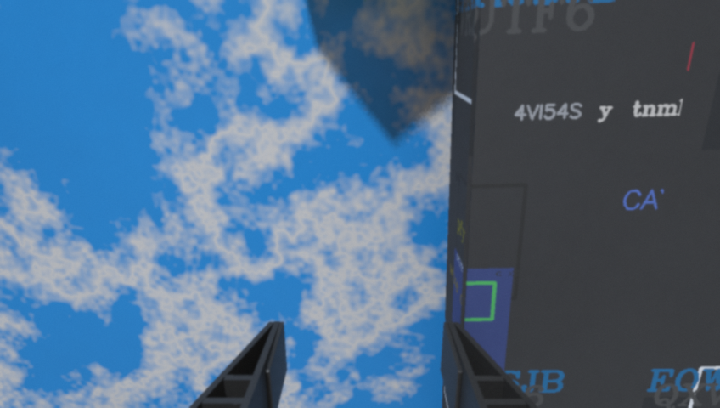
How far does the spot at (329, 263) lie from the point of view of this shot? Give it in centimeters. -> 15.7 centimeters
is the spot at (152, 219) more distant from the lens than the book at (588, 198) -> Yes
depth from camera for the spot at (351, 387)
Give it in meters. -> 0.176 meters
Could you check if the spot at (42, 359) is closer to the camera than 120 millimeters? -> No
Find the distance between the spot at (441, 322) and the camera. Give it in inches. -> 6.5 inches
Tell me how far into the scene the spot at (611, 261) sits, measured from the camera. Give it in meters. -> 0.123 meters
